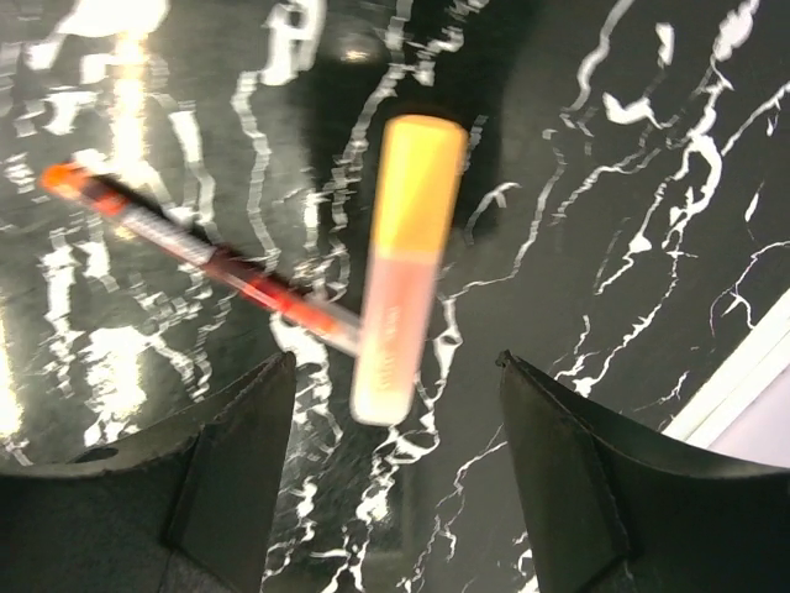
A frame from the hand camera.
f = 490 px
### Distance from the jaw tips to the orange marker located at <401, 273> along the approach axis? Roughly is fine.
3 cm.

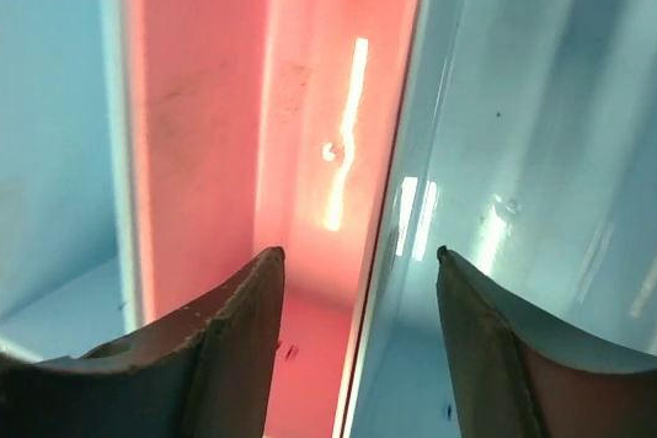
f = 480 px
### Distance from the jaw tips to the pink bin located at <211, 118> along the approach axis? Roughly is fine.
4 cm.

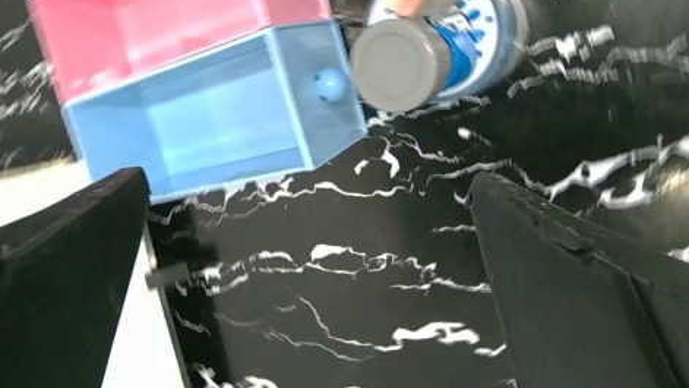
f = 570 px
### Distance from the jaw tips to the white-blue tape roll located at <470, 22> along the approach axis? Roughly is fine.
11 cm.

